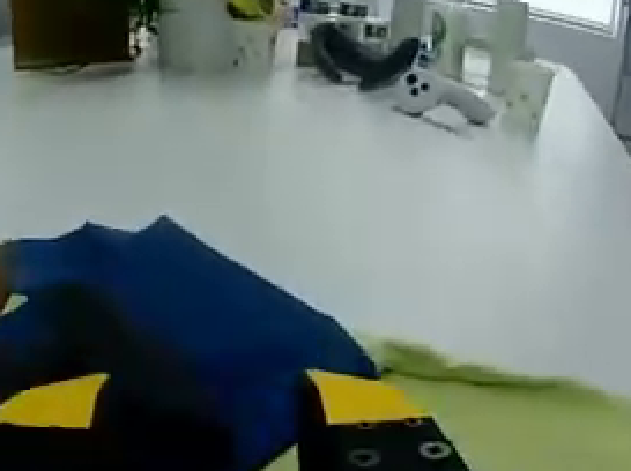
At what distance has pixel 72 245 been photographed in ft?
0.792

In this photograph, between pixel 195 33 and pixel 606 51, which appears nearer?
pixel 195 33

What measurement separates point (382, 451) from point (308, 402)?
0.029 meters

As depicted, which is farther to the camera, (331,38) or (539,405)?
(331,38)

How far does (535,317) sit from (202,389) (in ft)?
0.590

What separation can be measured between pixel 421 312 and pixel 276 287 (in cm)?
7.6

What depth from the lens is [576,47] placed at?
1.774 meters

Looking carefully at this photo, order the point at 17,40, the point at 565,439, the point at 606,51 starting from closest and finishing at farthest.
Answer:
1. the point at 565,439
2. the point at 17,40
3. the point at 606,51

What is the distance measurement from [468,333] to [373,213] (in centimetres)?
13.0

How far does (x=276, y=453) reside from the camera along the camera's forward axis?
15.7 cm

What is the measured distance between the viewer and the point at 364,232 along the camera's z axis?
0.316 meters

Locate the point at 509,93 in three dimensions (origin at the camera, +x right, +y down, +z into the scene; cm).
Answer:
(27.4, -18.1, 61.2)

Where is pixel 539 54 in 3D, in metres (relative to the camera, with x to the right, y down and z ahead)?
(1.018, -0.732, 1.867)

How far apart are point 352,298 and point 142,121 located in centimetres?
33.2

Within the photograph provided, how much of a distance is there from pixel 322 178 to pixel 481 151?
0.217 metres

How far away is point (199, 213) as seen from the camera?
0.310 m

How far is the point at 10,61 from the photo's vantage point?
0.730 m

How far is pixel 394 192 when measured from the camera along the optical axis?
0.375 metres

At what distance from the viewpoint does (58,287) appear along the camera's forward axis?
0.208 metres

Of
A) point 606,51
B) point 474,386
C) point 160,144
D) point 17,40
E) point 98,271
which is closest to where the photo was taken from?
point 474,386

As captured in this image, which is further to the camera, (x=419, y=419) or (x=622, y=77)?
(x=622, y=77)

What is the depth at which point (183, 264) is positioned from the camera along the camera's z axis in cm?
24.5

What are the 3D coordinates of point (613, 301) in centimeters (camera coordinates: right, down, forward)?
(19.2, 4.8, 26.7)
